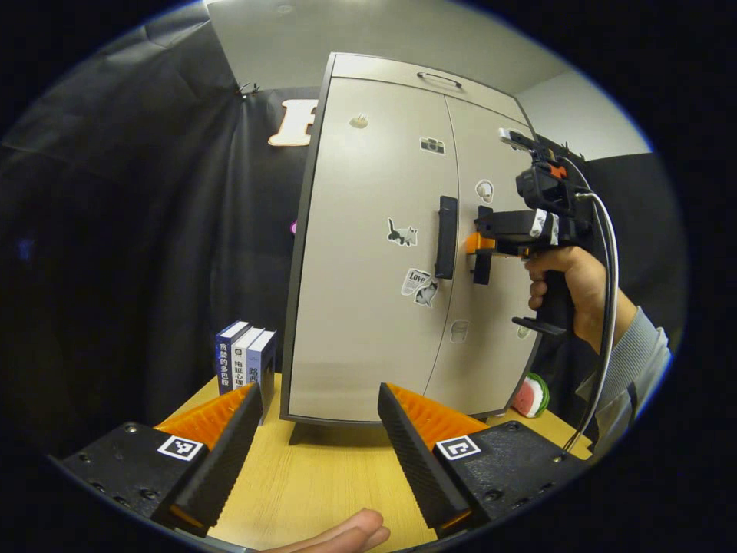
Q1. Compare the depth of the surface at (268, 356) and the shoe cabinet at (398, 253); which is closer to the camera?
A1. the shoe cabinet at (398, 253)

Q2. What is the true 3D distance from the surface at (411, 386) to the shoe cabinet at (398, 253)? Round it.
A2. 26 centimetres

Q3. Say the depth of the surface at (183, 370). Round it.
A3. 55 centimetres

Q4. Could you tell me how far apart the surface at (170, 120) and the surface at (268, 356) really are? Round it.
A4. 71 centimetres

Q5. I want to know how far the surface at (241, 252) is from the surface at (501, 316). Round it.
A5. 78 centimetres

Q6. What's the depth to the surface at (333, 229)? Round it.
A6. 36 centimetres

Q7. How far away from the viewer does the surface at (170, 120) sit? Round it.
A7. 33 centimetres

